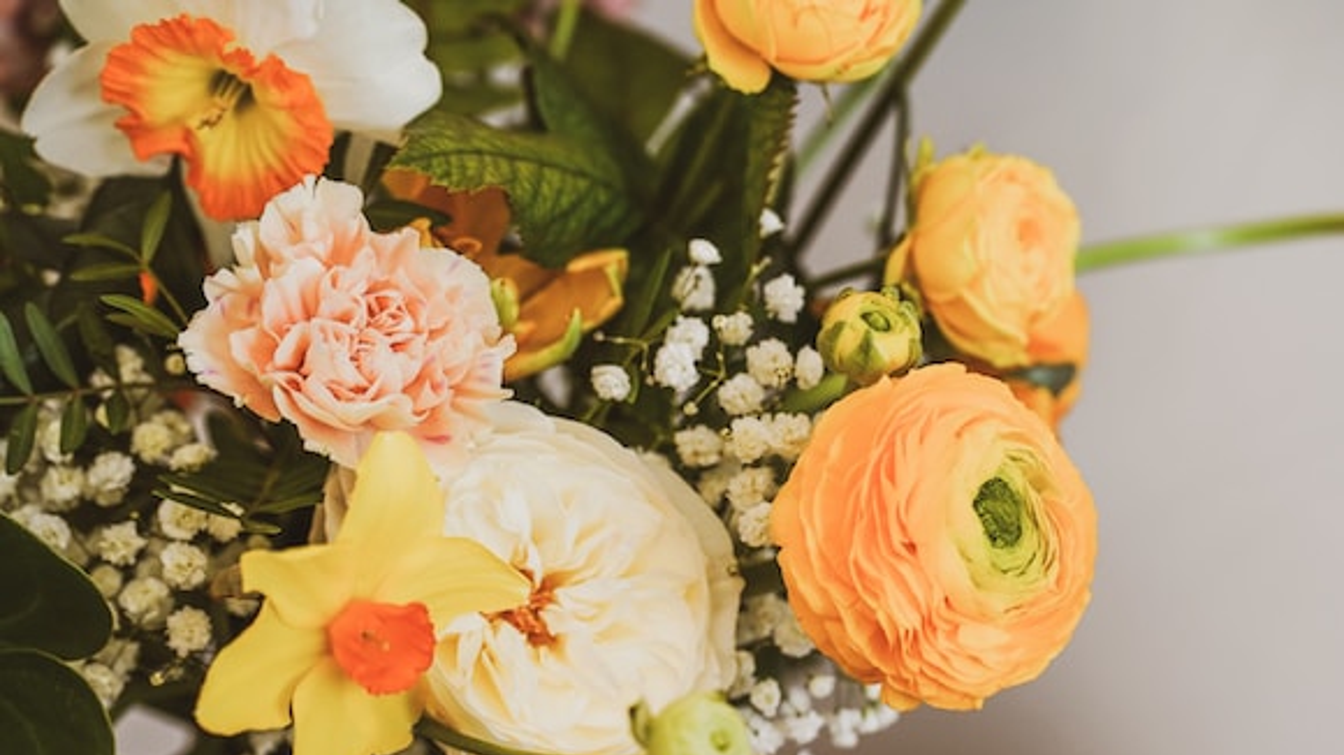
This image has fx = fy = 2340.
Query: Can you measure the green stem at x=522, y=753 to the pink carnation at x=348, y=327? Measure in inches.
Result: ~3.4 in
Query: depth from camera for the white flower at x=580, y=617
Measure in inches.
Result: ~18.0 in
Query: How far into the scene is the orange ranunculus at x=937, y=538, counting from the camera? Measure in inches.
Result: ~17.3 in
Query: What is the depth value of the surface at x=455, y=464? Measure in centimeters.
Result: ~44.7 cm
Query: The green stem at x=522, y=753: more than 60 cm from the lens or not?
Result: no
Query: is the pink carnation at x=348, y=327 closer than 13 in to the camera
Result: no
